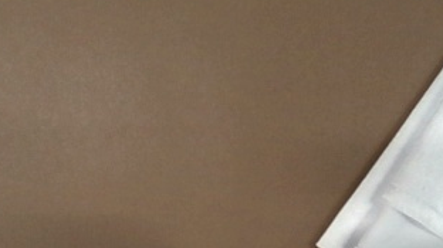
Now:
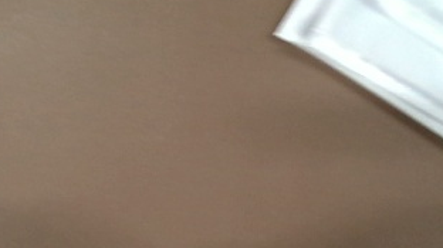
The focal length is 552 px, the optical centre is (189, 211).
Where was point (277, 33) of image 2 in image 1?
[319, 245]
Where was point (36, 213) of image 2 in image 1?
out of view
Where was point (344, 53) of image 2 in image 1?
out of view
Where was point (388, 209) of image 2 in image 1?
out of view
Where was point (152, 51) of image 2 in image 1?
out of view
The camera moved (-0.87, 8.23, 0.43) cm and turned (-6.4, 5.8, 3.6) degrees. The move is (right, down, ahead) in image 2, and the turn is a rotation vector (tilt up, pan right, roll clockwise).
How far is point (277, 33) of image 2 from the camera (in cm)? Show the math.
Same point in image 1: (319, 245)
Lens distortion: small
With the camera's turn undone = (319, 245) rotated by (6.4, -5.8, -3.6) degrees = (261, 177)
Shift in y = 177 - 33 = 144 px
Pixels from centre = 177 - 211 = -34 px
Depth = (focal length * move down - pixels from centre * move ahead) / shift = (552 * 8.23 - (-34) * 0.43) / 144 = (4542.96 - (-14.62)) / 144 = 4557.58 / 144 = 31.6 cm
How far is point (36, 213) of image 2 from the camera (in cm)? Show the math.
Same point in image 1: out of view, so can't triangulate
Depth ≈ 34.4 cm
